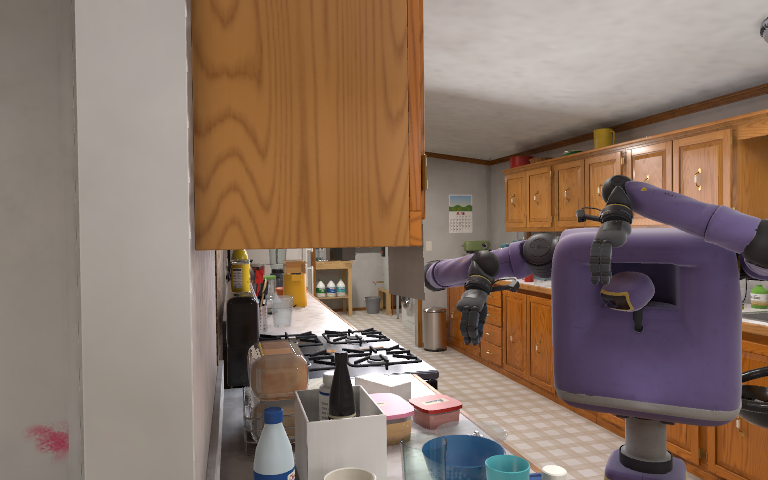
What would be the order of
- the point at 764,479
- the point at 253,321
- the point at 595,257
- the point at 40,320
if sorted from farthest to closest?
the point at 764,479 > the point at 253,321 > the point at 40,320 > the point at 595,257

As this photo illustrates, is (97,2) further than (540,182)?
No

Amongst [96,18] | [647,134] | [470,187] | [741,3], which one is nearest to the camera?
[96,18]

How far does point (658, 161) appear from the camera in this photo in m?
3.682

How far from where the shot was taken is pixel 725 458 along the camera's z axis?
289.5cm

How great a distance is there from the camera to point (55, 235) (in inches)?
55.91

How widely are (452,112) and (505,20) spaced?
188.7 cm

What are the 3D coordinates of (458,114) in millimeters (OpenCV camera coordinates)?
(624, -1052, 4677)

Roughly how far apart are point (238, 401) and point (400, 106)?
1.095 metres

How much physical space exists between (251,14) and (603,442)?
11.986ft

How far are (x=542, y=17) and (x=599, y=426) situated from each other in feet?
9.078

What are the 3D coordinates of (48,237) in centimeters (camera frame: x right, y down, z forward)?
(-85.1, -0.6, 141.6)

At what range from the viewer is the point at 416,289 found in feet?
2.910

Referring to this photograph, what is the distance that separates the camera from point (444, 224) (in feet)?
21.862

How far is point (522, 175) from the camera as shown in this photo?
17.712 feet

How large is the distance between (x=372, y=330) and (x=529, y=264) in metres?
1.138

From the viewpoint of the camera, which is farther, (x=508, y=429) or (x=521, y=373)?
(x=521, y=373)

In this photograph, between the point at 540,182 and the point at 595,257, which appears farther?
the point at 540,182

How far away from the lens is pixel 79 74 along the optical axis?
1.882 feet

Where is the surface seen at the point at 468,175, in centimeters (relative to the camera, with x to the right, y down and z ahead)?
(102.0, -77.9, 673.7)

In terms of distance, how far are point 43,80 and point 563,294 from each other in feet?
4.643

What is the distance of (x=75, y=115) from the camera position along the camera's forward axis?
1429 millimetres

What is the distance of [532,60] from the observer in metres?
3.256
